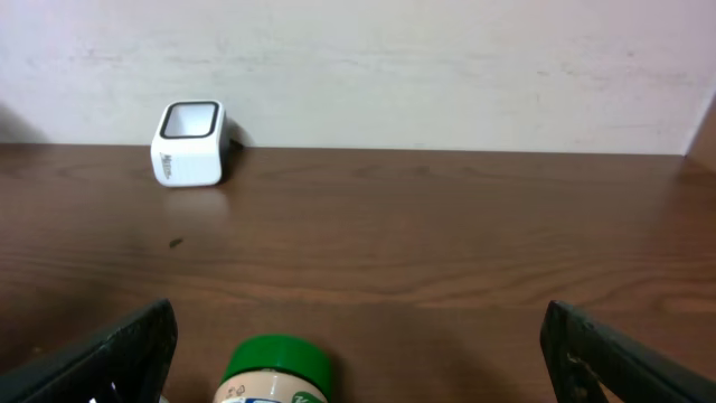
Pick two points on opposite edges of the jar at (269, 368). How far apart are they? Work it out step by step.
Real span ≈ 5.9 cm
Edges: (227, 368), (330, 368)
Span in pixels = 330 - 227 = 103 px
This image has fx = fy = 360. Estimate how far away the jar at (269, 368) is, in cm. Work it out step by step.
Distance = focal length * real span / span in pixels = 360 * 5.9 / 103 = 20.6 cm
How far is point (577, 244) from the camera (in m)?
0.399
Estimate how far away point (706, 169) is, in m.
0.568
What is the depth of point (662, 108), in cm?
57.2
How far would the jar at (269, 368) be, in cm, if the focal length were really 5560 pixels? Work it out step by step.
Distance = focal length * real span / span in pixels = 5560 * 5.9 / 103 = 318.5 cm
